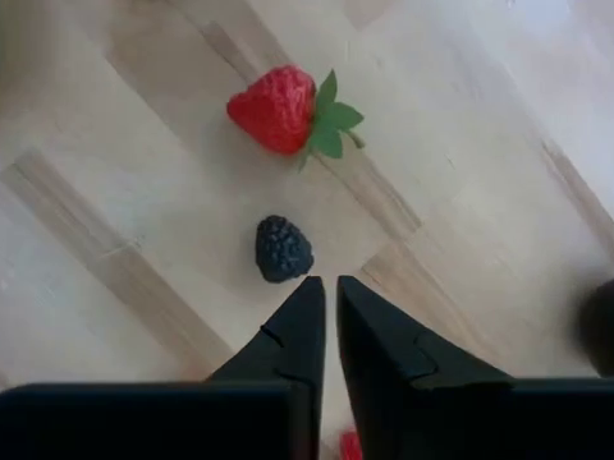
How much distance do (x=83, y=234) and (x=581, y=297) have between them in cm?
23.3

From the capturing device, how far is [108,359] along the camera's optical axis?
17.3 centimetres

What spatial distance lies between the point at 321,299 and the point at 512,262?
14.5cm

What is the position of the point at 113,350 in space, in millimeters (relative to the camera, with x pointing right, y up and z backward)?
(-82, -51, -173)

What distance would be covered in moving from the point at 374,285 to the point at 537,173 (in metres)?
0.095

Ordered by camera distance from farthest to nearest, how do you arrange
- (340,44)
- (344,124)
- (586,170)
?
1. (586,170)
2. (340,44)
3. (344,124)

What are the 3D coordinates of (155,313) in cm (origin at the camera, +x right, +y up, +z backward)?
(-6.4, -3.5, -17.5)

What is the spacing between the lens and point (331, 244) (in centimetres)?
18.5

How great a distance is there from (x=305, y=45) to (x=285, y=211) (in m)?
0.071

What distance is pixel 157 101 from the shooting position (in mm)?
168

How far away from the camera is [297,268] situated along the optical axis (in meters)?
0.165

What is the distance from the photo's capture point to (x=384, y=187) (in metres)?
0.187

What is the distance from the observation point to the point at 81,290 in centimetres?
16.9

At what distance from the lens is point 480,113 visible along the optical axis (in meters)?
0.192

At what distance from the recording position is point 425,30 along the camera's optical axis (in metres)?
0.184

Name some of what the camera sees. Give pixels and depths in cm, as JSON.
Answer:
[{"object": "strawberry", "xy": [275, 109], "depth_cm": 14.8}, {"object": "tiny blackberry", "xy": [283, 249], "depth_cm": 16.3}]

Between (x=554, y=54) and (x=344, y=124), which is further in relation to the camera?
(x=554, y=54)

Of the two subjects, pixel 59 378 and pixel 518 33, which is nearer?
pixel 59 378
